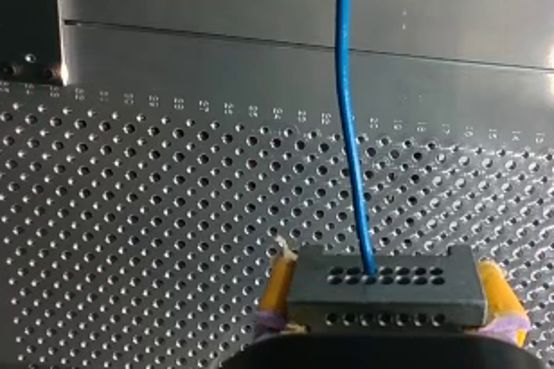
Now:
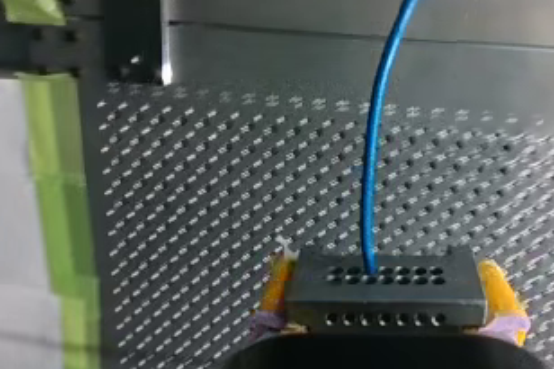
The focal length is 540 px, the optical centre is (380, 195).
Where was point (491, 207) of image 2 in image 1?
[407, 213]
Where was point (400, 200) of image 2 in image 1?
[316, 207]
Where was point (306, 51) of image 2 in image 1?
[215, 54]
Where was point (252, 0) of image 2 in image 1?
[157, 1]
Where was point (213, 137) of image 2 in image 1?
[117, 141]
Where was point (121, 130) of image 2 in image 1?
[14, 132]
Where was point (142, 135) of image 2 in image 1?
[38, 138]
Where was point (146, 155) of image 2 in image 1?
[44, 159]
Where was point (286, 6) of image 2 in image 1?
[193, 8]
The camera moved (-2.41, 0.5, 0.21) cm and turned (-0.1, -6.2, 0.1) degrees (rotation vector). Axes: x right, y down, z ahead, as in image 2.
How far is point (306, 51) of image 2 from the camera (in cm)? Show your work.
In image 1: (215, 54)
Lens distortion: small
Without the rotation = (215, 54) rotated by (0.1, 6.2, -0.1) degrees = (277, 57)
Parallax in x = 277 - 306 = -29 px
Pixels from centre = 277 - 380 = -103 px
Depth = (focal length · move right - pixels from centre · move ahead) / parallax = (540 · (-2.41) - (-103) · 0.21) / (-29) = (-1301.4 - (-21.63)) / (-29) = -1279.77 / (-29) = 44.1 cm
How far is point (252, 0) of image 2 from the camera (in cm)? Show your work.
In image 1: (157, 1)
Lens distortion: small
Without the rotation = (157, 1) rotated by (0.1, 6.2, -0.1) degrees = (222, 8)
Parallax in x = 222 - 252 = -30 px
Pixels from centre = 222 - 380 = -158 px
Depth = (focal length · move right - pixels from centre · move ahead) / parallax = (540 · (-2.41) - (-158) · 0.21) / (-30) = (-1301.4 - (-33.18)) / (-30) = -1268.22 / (-30) = 42.3 cm
